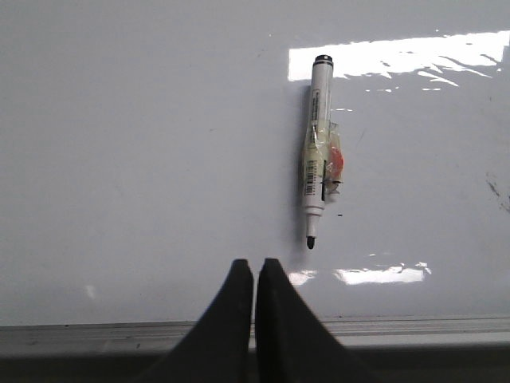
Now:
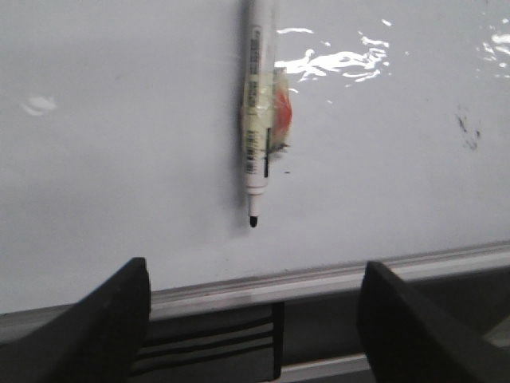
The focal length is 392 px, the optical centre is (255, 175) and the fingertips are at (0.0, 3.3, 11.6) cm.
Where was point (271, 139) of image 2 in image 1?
[327, 173]
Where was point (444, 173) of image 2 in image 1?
[486, 231]
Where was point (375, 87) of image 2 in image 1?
[412, 153]
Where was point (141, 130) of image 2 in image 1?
[221, 167]
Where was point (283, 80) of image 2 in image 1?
[336, 134]
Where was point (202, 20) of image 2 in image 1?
[276, 95]
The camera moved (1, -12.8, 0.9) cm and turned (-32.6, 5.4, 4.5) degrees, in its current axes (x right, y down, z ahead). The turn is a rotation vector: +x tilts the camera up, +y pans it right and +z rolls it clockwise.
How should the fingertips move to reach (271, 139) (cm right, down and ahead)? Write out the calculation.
In image 1: (327, 173)
Lens distortion: small
With the camera's turn undone = (327, 173) rotated by (32.6, -5.4, -4.5) degrees = (288, -82)
Disparity in y = -82 − 139 = -221 px
Pixels from centre = -82 − 175 = -257 px
Depth = (focal length × move down − pixels from centre × move ahead) / disparity = (392 × (-12.8) − (-257) × 0.9) / (-221) = (-5017.6 − (-231.3)) / (-221) = -4786.3 / (-221) = 21.7 cm
Right of the camera = (x − centre x) × depth / focal length = (271 − 255) × 21.7 / 392 = 0.9 cm
Down from the camera = (y − centre y) × depth / focal length = (139 − 175) × 21.7 / 392 = -2.0 cm
Offset = (right, down, depth) − fingertips = (0.9, -2.0, 21.7) − (0.0, 3.3, 11.6) = (0.9, -5.3, 10.1) cm
Is that point where the fingertips would close? no
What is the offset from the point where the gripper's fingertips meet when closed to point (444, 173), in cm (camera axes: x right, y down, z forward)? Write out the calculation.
In image 1: (486, 231)
Lens distortion: small
With the camera's turn undone = (486, 231) rotated by (32.6, -5.4, -4.5) degrees = (452, -19)
Disparity in y = -19 − 173 = -192 px
Pixels from centre = -19 − 175 = -194 px
Depth = (focal length × move down − pixels from centre × move ahead) / disparity = (392 × (-12.8) − (-194) × 0.9) / (-192) = (-5017.6 − (-174.6)) / (-192) = -4843 / (-192) = 25.2 cm
Right of the camera ≈ 12.0 cm
Down from the camera ≈ -0.1 cm
Offset = (right, down, depth) − fingertips = (12.0, -0.1, 25.2) − (0.0, 3.3, 11.6) = (12.0, -3.4, 13.6) cm
Is that point where the fingertips would close? no
